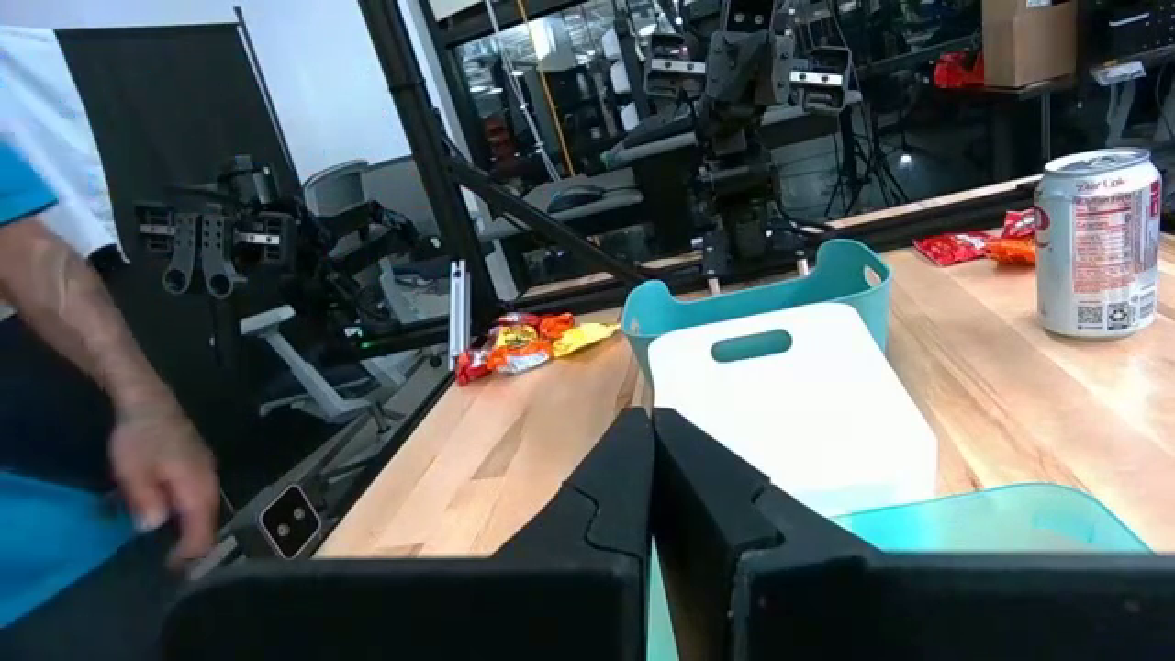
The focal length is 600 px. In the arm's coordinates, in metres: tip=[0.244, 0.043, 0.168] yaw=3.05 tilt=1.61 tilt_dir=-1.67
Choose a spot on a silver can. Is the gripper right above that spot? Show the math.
Silver can: pixel (1098, 191)
Spot straight below the gripper: below the picture
Offset right in the picture ≈ 0.305 m
Offset up in the picture ≈ 0.292 m
Picture right, in the arm's axes = (cos(yaw), sin(yaw)) = (cos(3.05), sin(3.05)) = (-0.996, 0.091)
Picture up, in the arm's axes = (-sin(yaw), cos(yaw)) = (-0.091, -0.996)
Move = offset right × picture right + offset up × picture up = 0.305 × (-0.996, 0.091) + 0.292 × (-0.091, -0.996) = (-0.330, -0.263) m
New position = tip + move = (0.244, 0.043) + (-0.330, -0.263) = (-0.086, -0.220) m
Distance to move = √((-0.330)² + (-0.263)²) = 0.422 m
Lined up (within 0.02 m)? 0.422 ≥ 0.02, so no
